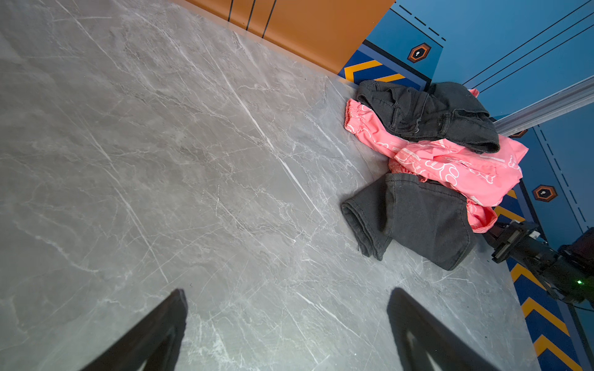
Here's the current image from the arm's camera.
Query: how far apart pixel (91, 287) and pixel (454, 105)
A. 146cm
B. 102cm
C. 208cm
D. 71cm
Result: D. 71cm
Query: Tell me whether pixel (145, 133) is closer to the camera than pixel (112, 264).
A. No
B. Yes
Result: A. No
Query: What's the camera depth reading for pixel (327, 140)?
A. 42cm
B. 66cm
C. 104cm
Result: A. 42cm
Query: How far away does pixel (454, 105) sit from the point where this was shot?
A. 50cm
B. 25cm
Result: A. 50cm
